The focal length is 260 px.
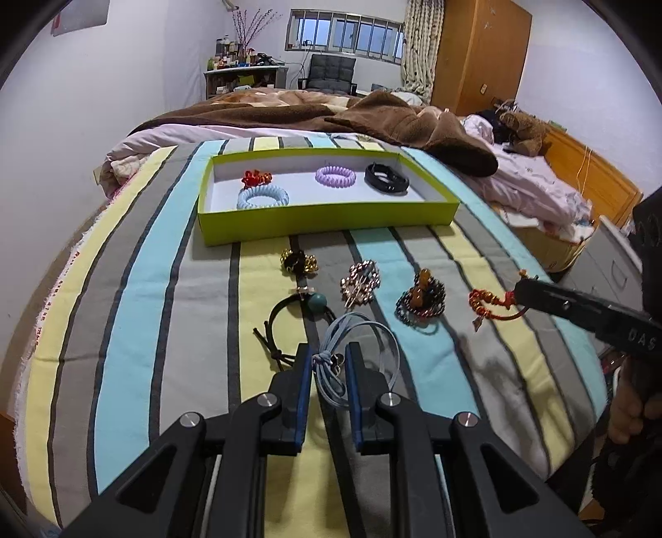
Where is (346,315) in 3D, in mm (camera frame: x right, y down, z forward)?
(12, 18, 149)

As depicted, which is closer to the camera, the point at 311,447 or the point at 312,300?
the point at 311,447

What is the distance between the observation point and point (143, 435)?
0.323 feet

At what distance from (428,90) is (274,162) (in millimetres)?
2556

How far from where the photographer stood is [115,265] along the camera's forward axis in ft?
0.577

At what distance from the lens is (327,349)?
5.13 inches

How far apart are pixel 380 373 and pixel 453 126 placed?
2.506ft

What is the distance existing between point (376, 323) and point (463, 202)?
0.298m

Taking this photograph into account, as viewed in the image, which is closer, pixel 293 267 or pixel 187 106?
pixel 293 267

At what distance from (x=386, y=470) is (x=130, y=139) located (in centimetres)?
86.1

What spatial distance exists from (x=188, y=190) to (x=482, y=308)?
1.094 ft

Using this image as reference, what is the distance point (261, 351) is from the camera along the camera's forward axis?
15.1 centimetres

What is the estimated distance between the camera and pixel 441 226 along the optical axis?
0.279 meters

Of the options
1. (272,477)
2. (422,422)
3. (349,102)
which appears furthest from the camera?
(349,102)

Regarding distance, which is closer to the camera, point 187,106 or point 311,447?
point 311,447

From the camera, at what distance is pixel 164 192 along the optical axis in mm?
267

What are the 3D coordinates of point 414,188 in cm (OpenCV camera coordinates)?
(12.8, -14.1, 33.6)

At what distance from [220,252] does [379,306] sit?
13.8cm

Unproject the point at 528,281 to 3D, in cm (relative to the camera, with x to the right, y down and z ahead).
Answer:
(13.0, -0.2, 12.6)

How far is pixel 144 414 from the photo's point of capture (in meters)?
0.107

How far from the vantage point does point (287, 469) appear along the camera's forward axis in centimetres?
10.4

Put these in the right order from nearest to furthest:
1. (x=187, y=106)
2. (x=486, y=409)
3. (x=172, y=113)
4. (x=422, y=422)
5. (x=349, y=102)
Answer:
(x=422, y=422)
(x=486, y=409)
(x=172, y=113)
(x=349, y=102)
(x=187, y=106)

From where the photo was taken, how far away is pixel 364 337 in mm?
160
